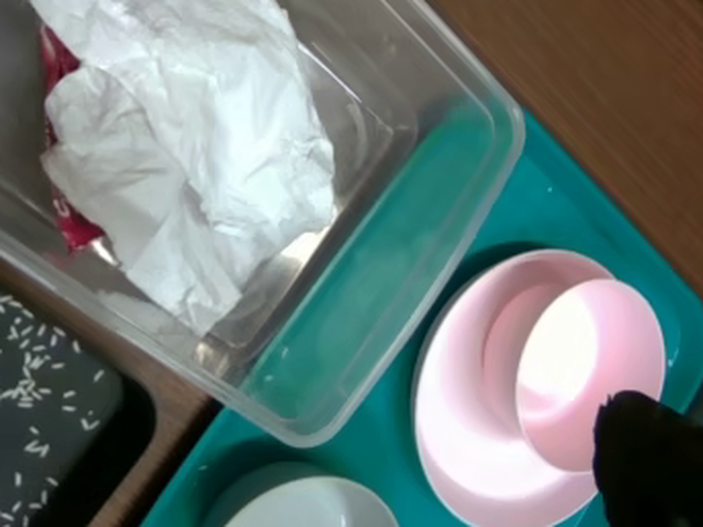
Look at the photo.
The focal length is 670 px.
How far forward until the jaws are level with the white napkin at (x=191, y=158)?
20.8 centimetres
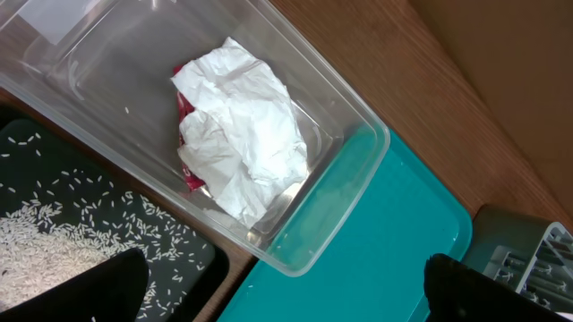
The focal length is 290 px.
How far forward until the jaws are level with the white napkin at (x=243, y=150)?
20.8 centimetres
